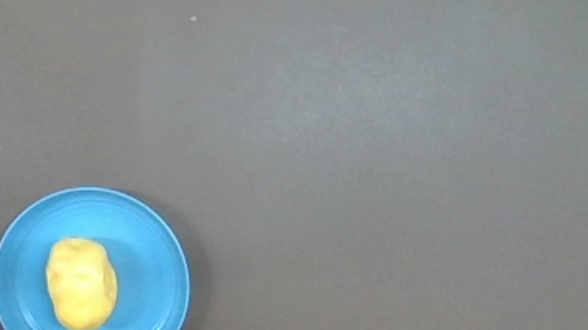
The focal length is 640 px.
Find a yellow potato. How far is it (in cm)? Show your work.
Position in the image: (79, 275)
Opposite edges: (48, 284), (115, 284)
Apparent size = 115 − 48 = 67 px
Actual size ≈ 6.3 cm
Distance from the camera = focal length × actual size ÷ apparent size = 640 × 6.3 ÷ 67 = 60.2 cm
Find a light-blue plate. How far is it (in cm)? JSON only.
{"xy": [145, 252], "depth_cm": 64.7}
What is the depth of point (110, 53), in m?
0.63
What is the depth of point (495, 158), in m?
0.64
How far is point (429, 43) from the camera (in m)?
0.63
